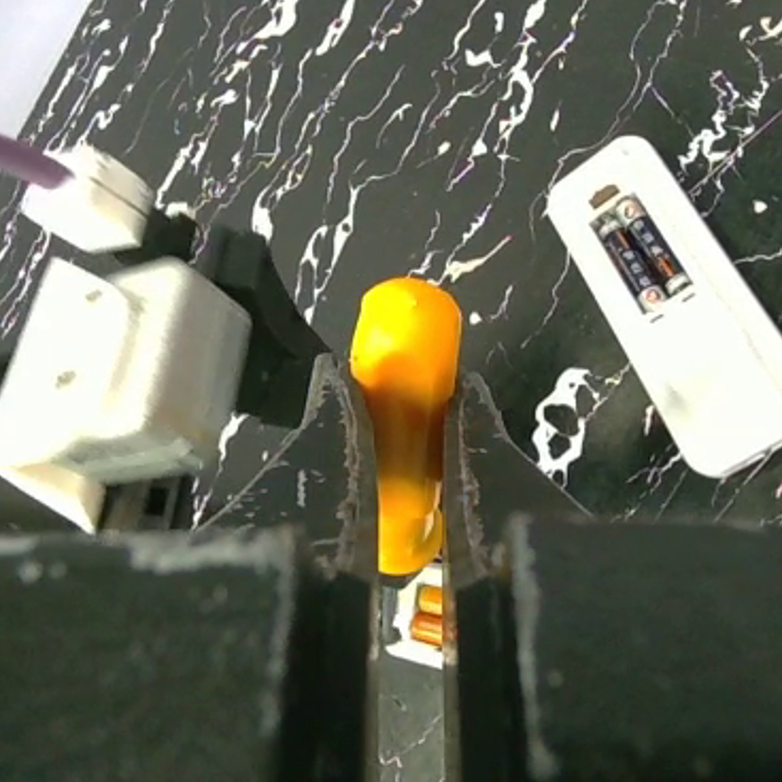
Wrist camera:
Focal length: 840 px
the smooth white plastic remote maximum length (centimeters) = 13.0
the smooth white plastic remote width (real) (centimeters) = 4.8
